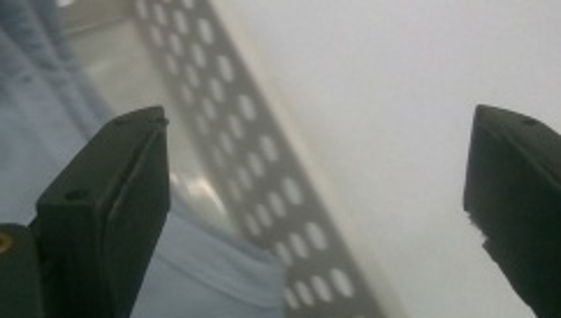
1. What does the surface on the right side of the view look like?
It is a plain, smooth-looking, whitish surface.
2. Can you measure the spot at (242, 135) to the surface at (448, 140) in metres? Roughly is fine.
Approximately 0.14 m.
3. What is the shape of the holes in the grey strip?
Rounded ovals.
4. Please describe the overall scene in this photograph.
Two dark gripper fingers extend into view from the left and right sides. Between and behind them, a grey strip with rows of holes runs diagonally, with light blue fabric on the left and a plain, pale surface on the right. The background is somewhat blurred.
